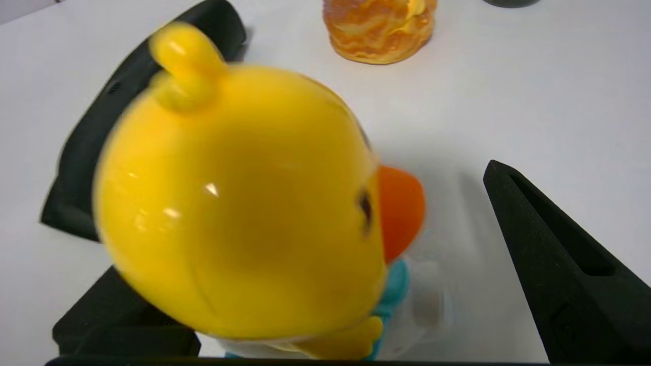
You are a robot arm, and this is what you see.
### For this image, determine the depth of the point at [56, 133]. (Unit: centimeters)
That's 23.4 cm.

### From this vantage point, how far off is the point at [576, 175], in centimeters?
Somewhere near 17.7 cm.

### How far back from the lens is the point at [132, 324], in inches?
2.6 in or so.

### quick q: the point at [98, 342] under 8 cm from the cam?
yes

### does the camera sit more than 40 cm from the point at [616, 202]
no

